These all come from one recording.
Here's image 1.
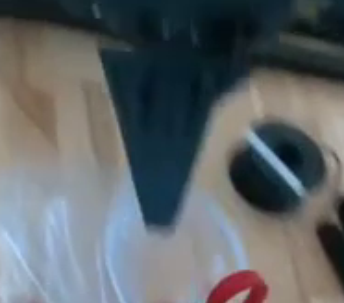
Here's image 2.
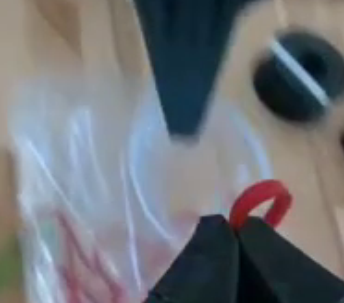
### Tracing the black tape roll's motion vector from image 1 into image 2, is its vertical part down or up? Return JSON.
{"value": "up"}

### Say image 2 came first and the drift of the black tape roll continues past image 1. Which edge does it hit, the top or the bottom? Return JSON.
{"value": "the bottom"}

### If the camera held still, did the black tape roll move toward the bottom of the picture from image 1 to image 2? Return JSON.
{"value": "no"}

